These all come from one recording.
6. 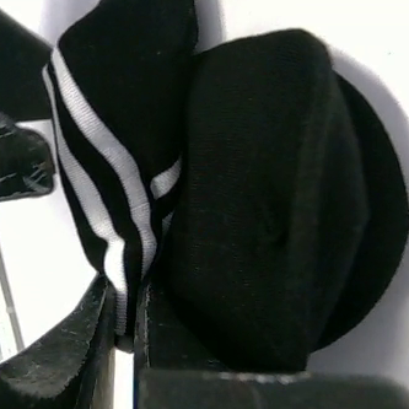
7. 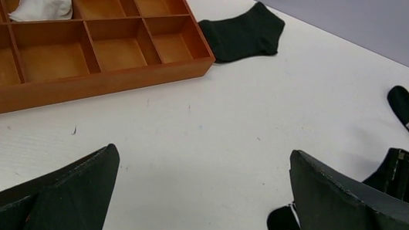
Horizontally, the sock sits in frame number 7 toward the right.
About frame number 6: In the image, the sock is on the left.
